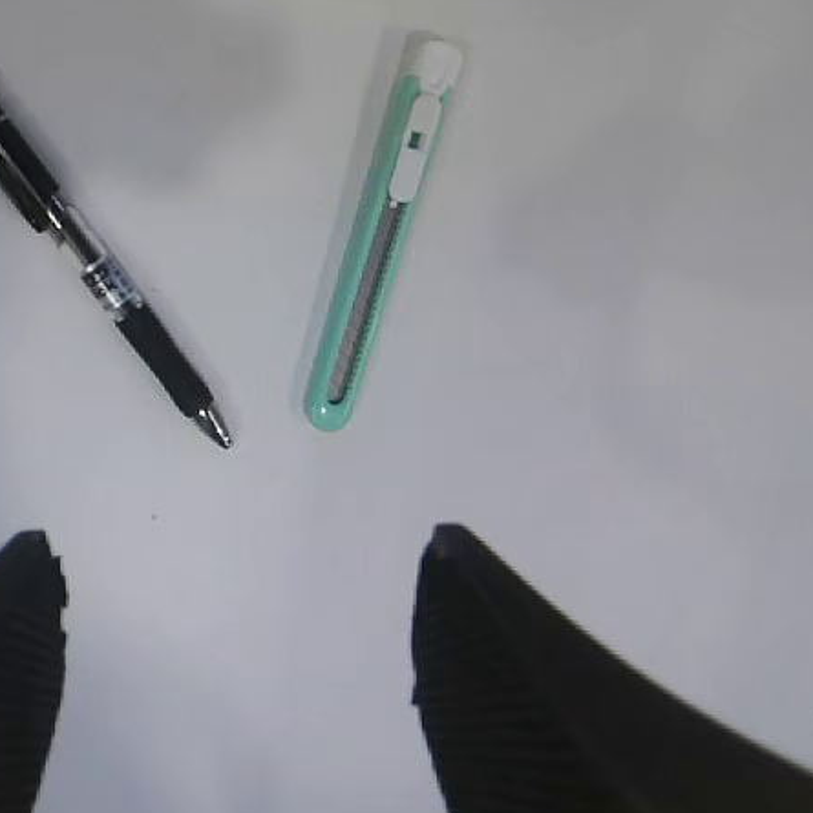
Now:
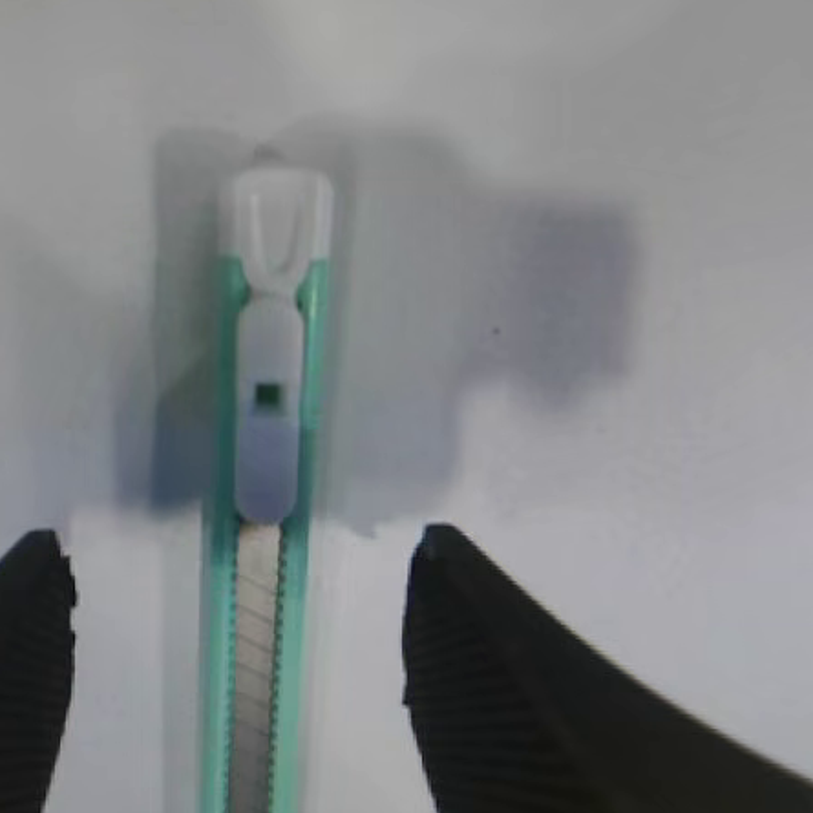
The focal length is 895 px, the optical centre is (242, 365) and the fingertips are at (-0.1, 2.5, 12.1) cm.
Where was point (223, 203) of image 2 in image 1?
[415, 53]
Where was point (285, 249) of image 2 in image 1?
[443, 71]
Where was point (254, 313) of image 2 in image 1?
[420, 101]
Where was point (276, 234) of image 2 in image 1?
[437, 69]
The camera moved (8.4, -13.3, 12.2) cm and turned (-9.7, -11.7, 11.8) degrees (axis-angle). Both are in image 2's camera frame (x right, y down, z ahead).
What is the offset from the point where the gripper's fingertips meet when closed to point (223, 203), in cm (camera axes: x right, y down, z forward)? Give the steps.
Same point in image 1: (415, 53)
Lens distortion: small
With the camera's turn undone = (415, 53) rotated by (9.7, 11.7, -11.8) degrees = (541, -209)
Parallax in y = -209 - 203 = -412 px
Pixels from centre = -209 - 365 = -574 px
Depth = (focal length · move down - pixels from centre · move ahead) / parallax = (895 · (-13.3) - (-574) · 12.2) / (-412) = (-11903.5 - (-7002.8)) / (-412) = -4900.7 / (-412) = 11.9 cm
Right of the camera = (x - centre x) · depth / focal length = (223 - 242) · 11.9 / 895 = -0.3 cm
Down from the camera = (y - centre y) · depth / focal length = (203 - 365) · 11.9 / 895 = -2.2 cm
Offset = (right, down, depth) - fingertips = (-0.3, -2.2, 11.9) - (-0.1, 2.5, 12.1) = (-0.2, -4.7, -0.2) cm
Is that point where the fingertips would close? no
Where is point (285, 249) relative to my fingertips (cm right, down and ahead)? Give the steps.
Same point in image 1: (443, 71)
Lens distortion: small
With the camera's turn undone = (443, 71) rotated by (9.7, 11.7, -11.8) degrees = (578, -197)
Parallax in y = -197 - 249 = -446 px
Pixels from centre = -197 - 365 = -562 px
Depth = (focal length · move down - pixels from centre · move ahead) / parallax = (895 · (-13.3) - (-562) · 12.2) / (-446) = (-11903.5 - (-6856.4)) / (-446) = -5047.1 / (-446) = 11.3 cm
Right of the camera = (x - centre x) · depth / focal length = (285 - 242) · 11.3 / 895 = 0.5 cm
Down from the camera = (y - centre y) · depth / focal length = (249 - 365) · 11.3 / 895 = -1.5 cm
Offset = (right, down, depth) - fingertips = (0.5, -1.5, 11.3) - (-0.1, 2.5, 12.1) = (0.6, -4.0, -0.8) cm
Is that point where the fingertips would close? no
